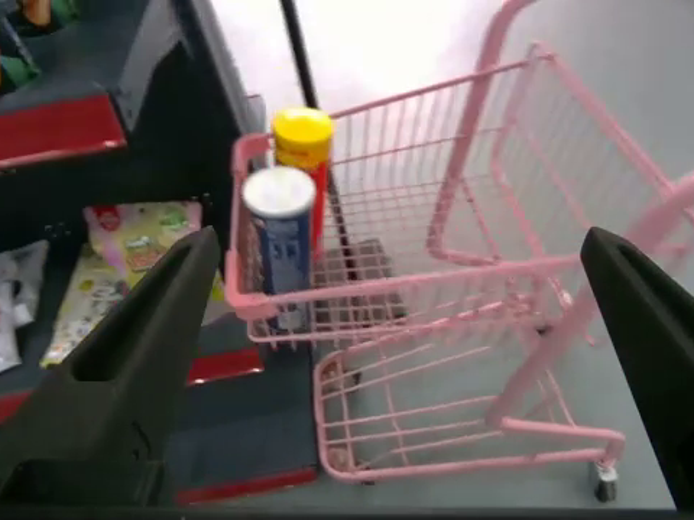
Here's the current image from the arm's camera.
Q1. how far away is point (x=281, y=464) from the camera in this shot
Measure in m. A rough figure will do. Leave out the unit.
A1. 0.97

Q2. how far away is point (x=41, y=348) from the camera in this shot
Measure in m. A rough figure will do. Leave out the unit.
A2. 0.75

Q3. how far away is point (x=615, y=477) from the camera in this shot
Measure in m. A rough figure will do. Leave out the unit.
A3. 0.91

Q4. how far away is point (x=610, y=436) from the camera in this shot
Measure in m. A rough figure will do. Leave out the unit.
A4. 0.80

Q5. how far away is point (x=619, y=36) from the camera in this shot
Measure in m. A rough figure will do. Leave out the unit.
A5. 2.16

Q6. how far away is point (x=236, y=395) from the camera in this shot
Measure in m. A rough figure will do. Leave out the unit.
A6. 1.07

